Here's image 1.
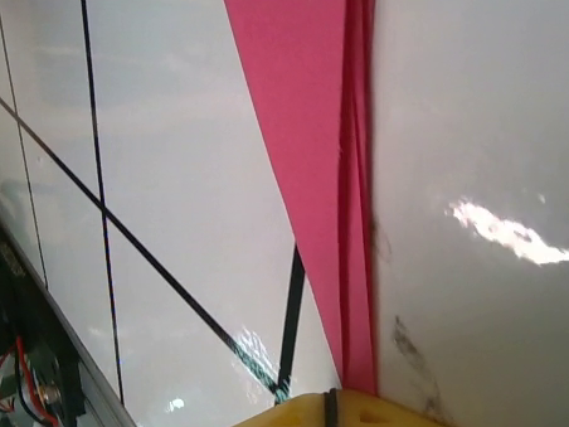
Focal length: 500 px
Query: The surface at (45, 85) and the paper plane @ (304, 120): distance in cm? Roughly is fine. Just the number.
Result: 15
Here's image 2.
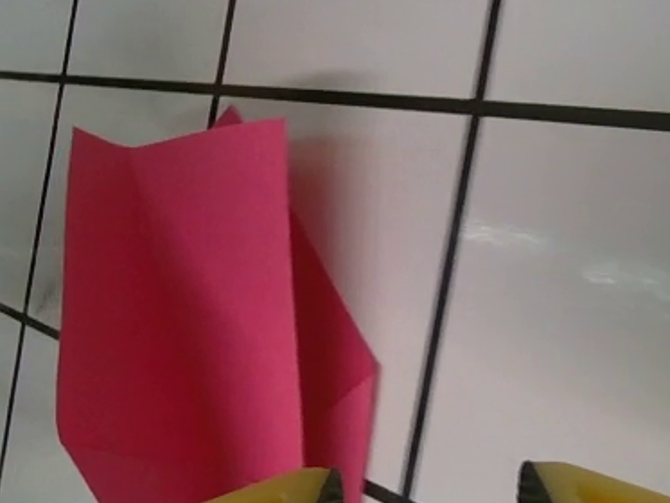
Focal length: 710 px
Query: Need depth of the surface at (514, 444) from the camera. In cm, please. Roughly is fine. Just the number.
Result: 16
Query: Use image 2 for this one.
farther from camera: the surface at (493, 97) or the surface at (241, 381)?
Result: surface at (241, 381)
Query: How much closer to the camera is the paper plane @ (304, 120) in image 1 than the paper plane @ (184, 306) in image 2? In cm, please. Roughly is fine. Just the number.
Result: 13
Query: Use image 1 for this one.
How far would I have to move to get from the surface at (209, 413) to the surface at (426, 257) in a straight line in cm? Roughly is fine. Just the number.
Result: 10
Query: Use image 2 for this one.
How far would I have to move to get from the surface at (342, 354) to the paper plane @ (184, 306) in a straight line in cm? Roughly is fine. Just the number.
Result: 5
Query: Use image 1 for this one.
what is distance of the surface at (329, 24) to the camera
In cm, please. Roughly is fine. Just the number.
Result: 7
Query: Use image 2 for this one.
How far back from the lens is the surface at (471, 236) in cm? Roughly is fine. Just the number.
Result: 17
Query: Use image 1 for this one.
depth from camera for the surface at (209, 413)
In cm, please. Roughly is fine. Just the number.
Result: 15
